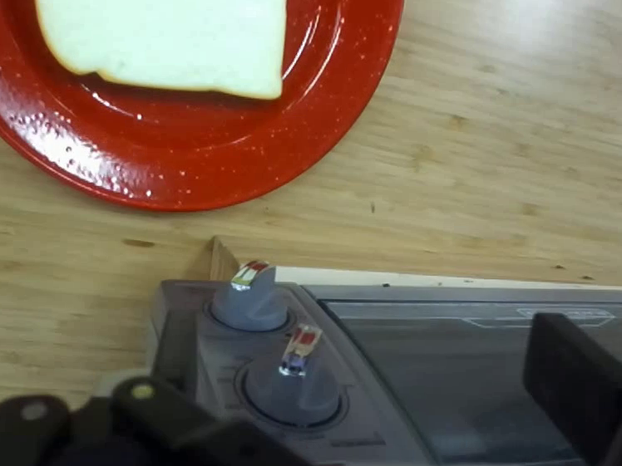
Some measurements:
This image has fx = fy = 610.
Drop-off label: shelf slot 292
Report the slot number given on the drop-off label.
Slot 292
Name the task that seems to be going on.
Possibly preparing toast
What's the distance from my viewpoint to the bread slice at pixel <170, 24>? [mm]
322 millimetres
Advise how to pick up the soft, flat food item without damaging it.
Grip it gently by its edges so that it doesn't get squashed or torn.
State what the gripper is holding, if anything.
The gripper doesn't appear to be holding anything.
